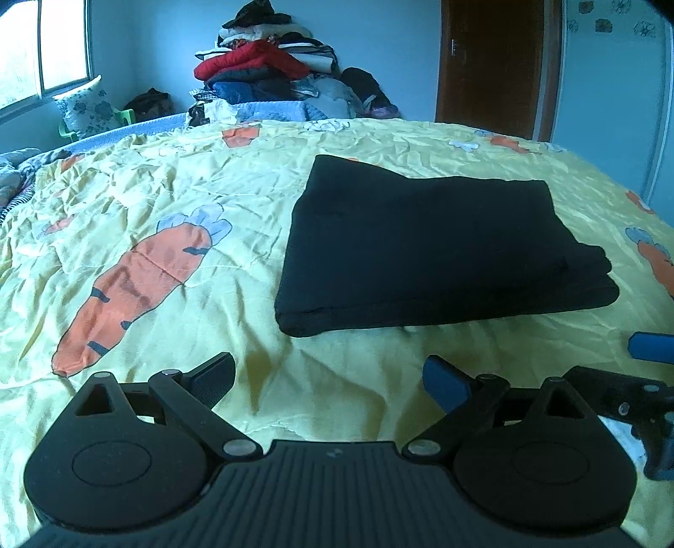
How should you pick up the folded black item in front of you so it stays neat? Slide one finger under a folded edge, grip all the layers together and lift slowly so it doesn't come unfolded.
Pick the nearer of the black pants seen at column 429, row 249 and the yellow carrot-print bedspread seen at column 168, row 202. Answer in JSON. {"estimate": "black pants"}
What distance separates the brown door seen at column 493, row 63 from the camera? Measure in centimeters. Answer in JSON. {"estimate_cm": 166.0}
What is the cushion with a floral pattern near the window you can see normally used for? A cushion like that is normally used to make sitting or leaning back more comfortable.
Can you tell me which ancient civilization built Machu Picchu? Machu Picchu was built by the Inca in the 15th century.
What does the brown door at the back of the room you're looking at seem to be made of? The brown door looks like it's made of wood.
Pixel column 135, row 97 is how far from the camera? Measure in centimeters. Answer in JSON. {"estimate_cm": 189.4}
